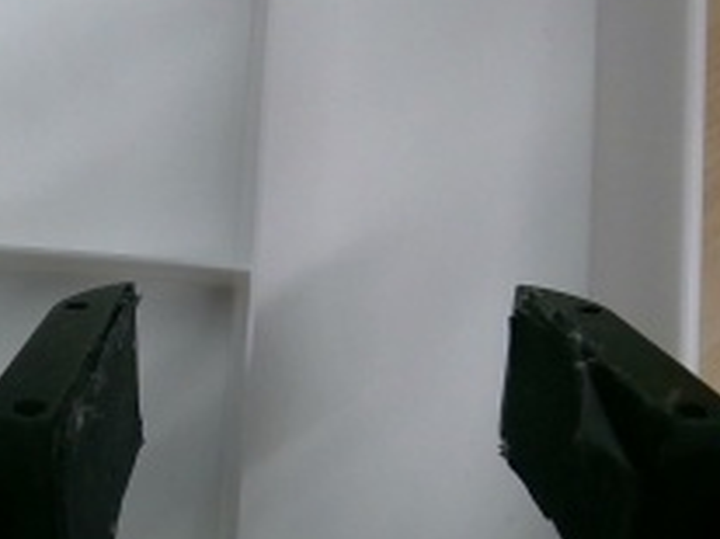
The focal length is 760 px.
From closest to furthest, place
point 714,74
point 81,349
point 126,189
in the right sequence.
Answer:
point 81,349
point 126,189
point 714,74

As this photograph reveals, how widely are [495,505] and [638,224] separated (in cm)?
6.6

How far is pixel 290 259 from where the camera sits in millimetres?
155

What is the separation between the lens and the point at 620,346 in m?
0.088

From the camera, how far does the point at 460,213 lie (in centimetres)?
16.5

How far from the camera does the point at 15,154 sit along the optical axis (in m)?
0.143

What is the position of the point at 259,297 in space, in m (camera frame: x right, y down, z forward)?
(-0.021, 0.006, 0.153)

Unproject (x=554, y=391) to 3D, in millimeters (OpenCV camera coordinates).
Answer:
(22, 14, 91)

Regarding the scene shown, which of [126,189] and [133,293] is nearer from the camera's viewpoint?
[133,293]

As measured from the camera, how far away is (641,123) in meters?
0.174

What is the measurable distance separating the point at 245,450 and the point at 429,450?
39 millimetres

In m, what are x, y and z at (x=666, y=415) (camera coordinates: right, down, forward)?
(0.028, 0.014, 0.074)

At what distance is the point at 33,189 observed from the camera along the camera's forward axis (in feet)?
0.470

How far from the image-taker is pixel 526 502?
0.163 meters

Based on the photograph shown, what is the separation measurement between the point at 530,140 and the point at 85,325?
0.115 metres

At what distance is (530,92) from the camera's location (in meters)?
0.172

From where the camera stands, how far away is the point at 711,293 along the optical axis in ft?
0.582

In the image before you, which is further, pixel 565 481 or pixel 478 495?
pixel 478 495

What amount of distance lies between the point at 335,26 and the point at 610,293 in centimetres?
8.1

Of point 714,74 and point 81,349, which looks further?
point 714,74

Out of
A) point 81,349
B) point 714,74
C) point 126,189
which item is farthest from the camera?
point 714,74

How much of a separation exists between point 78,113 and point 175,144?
0.067 feet

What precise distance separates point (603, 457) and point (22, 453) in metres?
0.058
